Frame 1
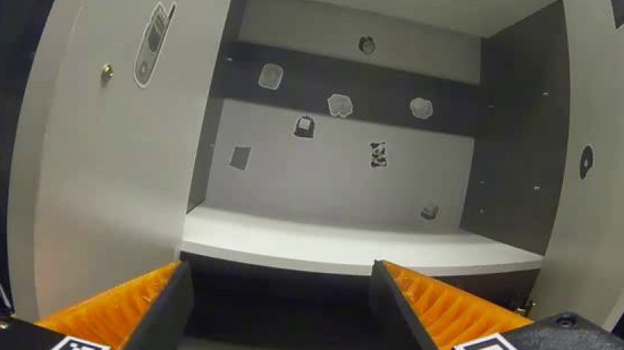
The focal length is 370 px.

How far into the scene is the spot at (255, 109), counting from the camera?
605 mm
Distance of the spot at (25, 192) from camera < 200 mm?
Yes
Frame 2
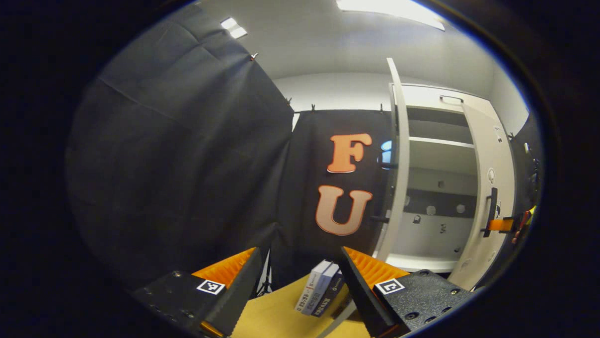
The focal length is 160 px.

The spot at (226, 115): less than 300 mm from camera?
No
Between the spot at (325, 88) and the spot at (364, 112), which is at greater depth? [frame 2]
The spot at (325, 88)
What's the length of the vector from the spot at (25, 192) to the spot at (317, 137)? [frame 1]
551 mm
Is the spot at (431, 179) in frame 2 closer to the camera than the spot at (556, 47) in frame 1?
No
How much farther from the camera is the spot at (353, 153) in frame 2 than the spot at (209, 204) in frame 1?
333 mm
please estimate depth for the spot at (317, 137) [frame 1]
628 mm
